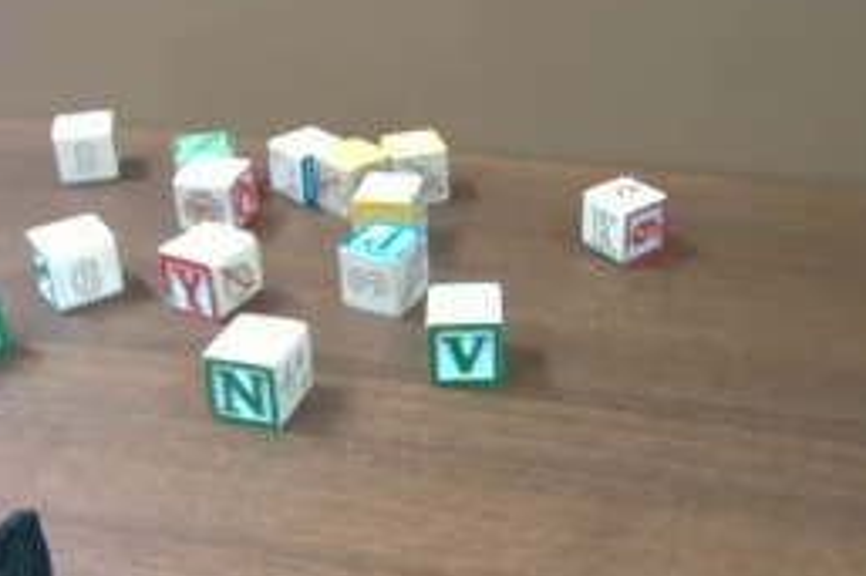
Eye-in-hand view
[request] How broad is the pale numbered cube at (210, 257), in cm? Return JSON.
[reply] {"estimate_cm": 4.2}
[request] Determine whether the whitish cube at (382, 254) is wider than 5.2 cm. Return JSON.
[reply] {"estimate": false}
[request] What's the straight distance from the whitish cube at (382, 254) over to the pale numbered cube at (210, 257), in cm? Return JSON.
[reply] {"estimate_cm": 7.4}
